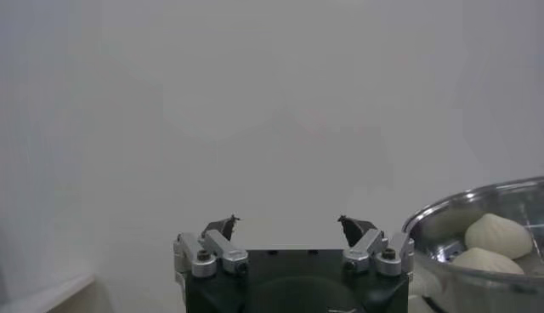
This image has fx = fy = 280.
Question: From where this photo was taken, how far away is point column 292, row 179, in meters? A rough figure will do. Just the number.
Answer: 0.65

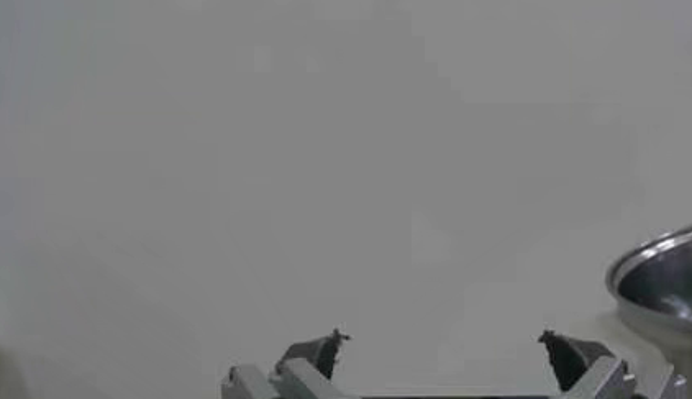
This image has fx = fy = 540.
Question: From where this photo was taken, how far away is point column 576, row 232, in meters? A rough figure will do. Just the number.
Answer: 0.60

